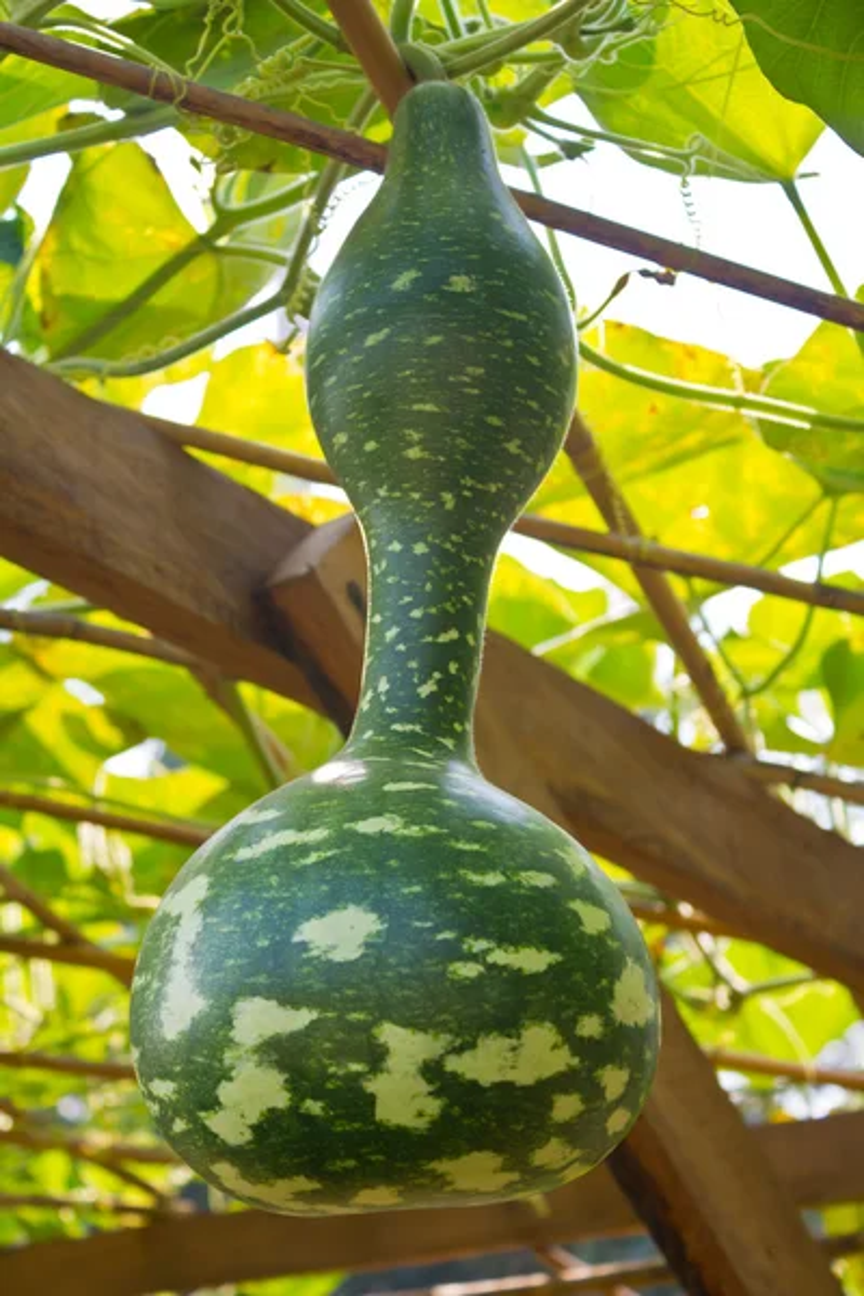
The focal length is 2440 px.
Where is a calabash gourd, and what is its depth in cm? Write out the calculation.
Pixel: (400, 852)
Opposite edges: (374, 1206), (461, 91)
Size in the image = sqrt((461 - 374)**2 + (1206 - 91)**2) = 1118 px
Physical size ~ 35.0 cm
Distance = focal length * physical size / size in the image = 2440 * 35.0 / 1118 = 76.4 cm
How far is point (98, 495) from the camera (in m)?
1.07
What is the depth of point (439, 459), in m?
0.84
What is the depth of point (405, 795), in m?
0.78
